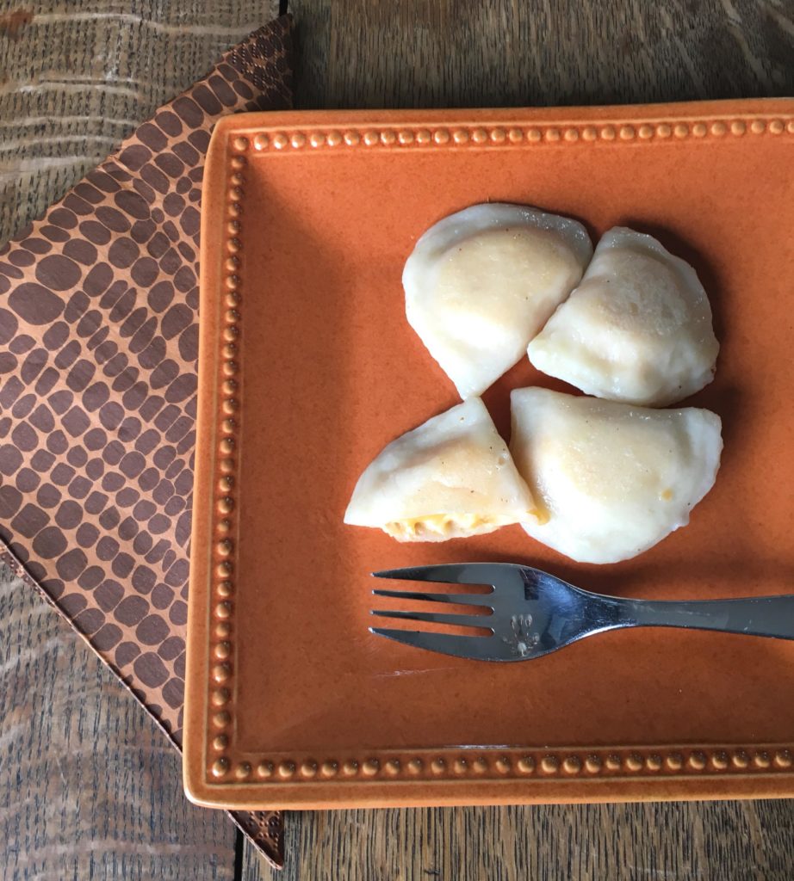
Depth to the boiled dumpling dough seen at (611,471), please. 35.3 cm.
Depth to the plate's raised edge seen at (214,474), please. 36.0 cm.
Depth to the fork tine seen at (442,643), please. 35.4 cm.
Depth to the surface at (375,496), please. 36.1 cm.
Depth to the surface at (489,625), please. 35.6 cm.
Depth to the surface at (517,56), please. 40.9 cm.
